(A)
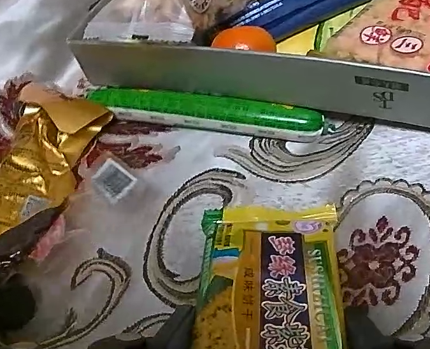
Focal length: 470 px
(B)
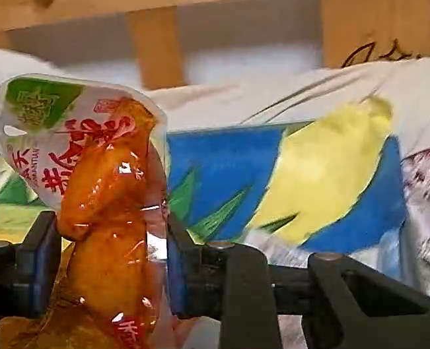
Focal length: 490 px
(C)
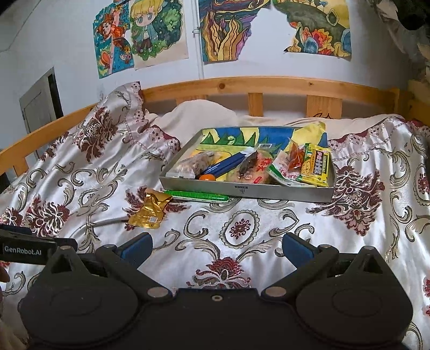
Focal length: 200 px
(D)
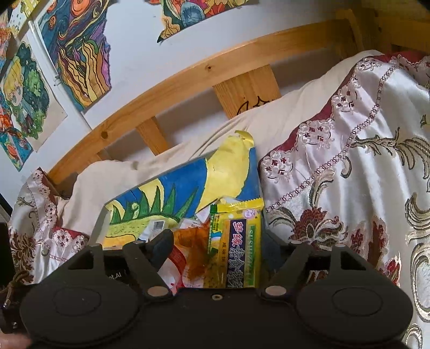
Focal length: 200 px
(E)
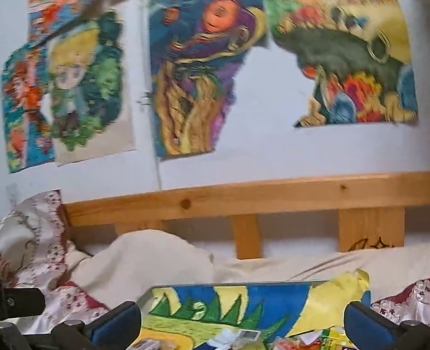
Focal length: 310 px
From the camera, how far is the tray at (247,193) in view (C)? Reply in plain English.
Depth: 36.2 centimetres.
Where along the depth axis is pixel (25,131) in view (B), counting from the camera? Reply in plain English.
Somewhere near 13.6 centimetres.
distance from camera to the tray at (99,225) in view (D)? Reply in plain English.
38.1 centimetres.
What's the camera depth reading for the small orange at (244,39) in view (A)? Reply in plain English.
Estimated at 22.9 centimetres.
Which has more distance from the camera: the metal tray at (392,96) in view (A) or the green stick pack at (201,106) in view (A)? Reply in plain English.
The green stick pack, by depth.
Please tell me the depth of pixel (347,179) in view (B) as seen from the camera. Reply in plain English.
That's 35.1 centimetres.
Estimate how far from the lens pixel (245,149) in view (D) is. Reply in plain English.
I'd estimate 27.3 centimetres.
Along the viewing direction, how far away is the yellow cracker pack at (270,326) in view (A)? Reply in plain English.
Maybe 12.9 centimetres.
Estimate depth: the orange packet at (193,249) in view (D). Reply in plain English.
It's roughly 18.6 centimetres from the lens.
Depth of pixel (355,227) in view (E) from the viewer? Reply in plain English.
Close to 48.8 centimetres.
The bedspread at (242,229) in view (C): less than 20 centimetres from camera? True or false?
false
